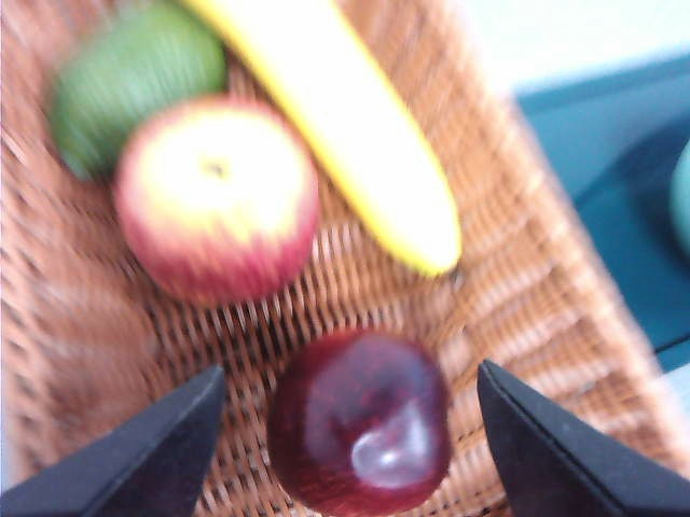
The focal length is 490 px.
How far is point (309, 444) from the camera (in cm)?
14.3
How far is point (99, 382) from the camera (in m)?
0.167
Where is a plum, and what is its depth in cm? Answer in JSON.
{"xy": [358, 421], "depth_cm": 14.0}
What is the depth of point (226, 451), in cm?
19.0
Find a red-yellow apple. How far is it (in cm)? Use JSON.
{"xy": [218, 199], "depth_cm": 15.3}
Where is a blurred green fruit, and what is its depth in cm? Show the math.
Position in the image: (135, 84)
Edges: (52, 137), (205, 25)
Size in the image = √((205 − 52)² + (137 − 25)²) = 190 px
Physical size ≈ 7.4 cm
Distance from the camera = focal length × physical size / size in the image = 490 × 7.4 / 190 = 19.1 cm
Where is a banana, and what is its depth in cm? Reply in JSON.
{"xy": [340, 119], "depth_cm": 19.3}
